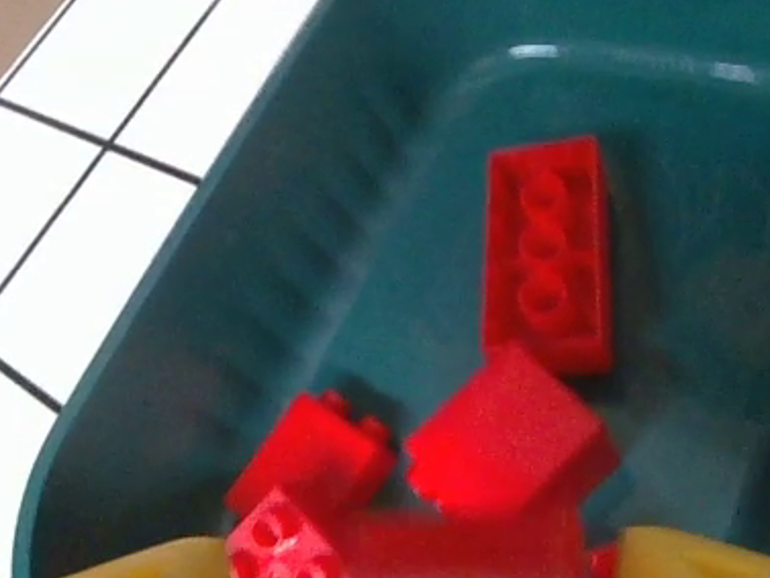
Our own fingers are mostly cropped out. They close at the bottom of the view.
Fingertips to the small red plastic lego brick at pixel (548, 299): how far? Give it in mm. Roughly 131 mm.
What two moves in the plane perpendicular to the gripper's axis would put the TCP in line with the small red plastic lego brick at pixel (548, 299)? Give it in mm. Right: 36 mm / down: 29 mm.
